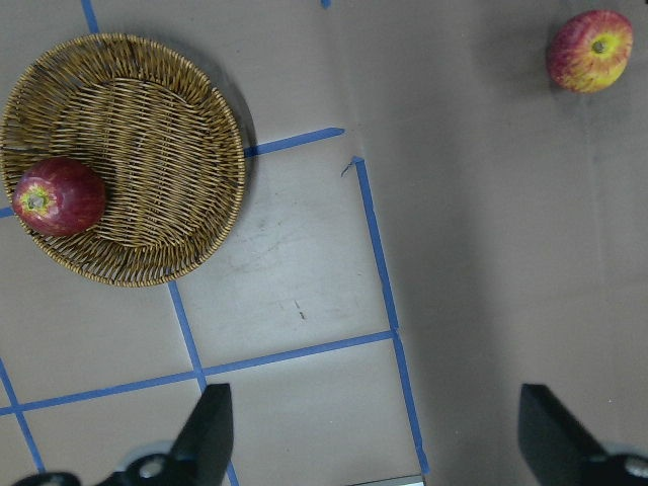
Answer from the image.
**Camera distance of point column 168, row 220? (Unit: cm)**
52.8 cm

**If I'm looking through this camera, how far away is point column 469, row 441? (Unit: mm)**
589 mm

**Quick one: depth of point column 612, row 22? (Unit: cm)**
42.8 cm

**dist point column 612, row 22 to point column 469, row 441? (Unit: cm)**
48.5 cm

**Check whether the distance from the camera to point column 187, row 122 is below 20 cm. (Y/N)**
N

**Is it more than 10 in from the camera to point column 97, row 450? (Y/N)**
Y

